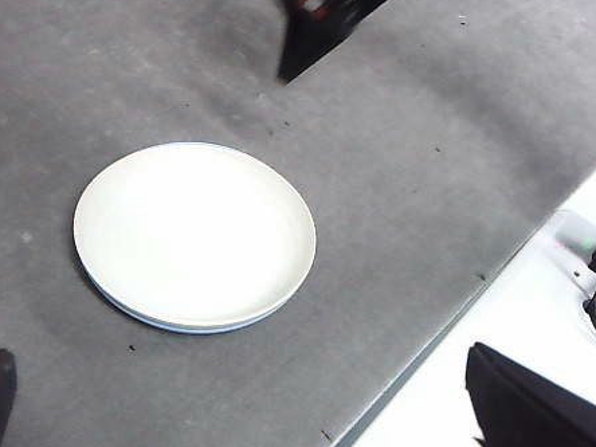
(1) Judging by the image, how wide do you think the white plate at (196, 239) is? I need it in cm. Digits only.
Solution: 20.6
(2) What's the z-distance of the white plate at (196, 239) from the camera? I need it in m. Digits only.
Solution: 0.533
